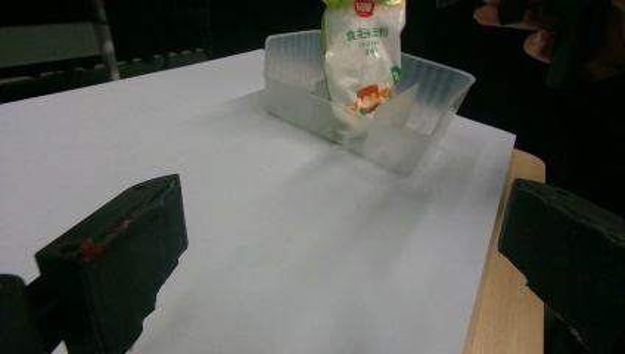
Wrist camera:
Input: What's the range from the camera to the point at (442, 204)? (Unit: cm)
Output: Around 32.1 cm.
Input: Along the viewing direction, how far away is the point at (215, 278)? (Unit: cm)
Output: Its depth is about 21.7 cm.
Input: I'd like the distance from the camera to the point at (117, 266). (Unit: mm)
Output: Somewhere near 61 mm.
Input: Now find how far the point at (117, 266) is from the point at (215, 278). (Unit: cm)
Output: It's about 16.7 cm.
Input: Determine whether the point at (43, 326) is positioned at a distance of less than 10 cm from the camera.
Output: yes
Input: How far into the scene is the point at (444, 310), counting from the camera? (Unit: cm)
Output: Depth: 22.1 cm.
